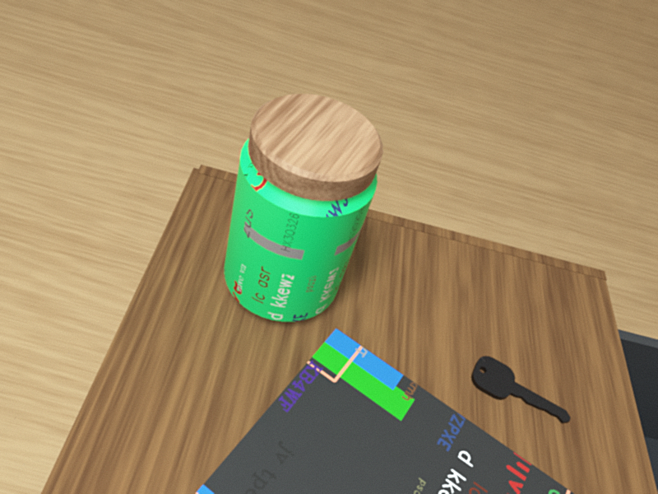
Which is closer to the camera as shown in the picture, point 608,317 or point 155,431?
point 155,431

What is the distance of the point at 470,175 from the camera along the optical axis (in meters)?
0.96

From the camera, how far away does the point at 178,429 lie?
266mm

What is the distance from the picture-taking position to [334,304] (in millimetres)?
331

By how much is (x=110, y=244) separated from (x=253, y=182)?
0.51 metres

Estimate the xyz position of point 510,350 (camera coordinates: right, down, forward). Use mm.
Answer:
(103, 58, 337)

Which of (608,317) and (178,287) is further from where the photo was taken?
(608,317)

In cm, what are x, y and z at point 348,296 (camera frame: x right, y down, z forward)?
(1.1, 2.8, 33.7)

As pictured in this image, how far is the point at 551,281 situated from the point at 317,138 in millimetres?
207

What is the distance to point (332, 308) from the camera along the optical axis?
329mm

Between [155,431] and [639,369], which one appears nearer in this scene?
[155,431]

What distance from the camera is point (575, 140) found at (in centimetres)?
110.8

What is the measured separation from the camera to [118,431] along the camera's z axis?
0.26 metres

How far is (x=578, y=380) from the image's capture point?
33.4 centimetres

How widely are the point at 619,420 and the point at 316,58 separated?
2.986 feet

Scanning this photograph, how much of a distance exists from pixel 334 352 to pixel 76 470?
0.12 metres

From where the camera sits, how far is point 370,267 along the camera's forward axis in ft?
1.17

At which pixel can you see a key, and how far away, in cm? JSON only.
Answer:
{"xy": [506, 386], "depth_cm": 31.6}
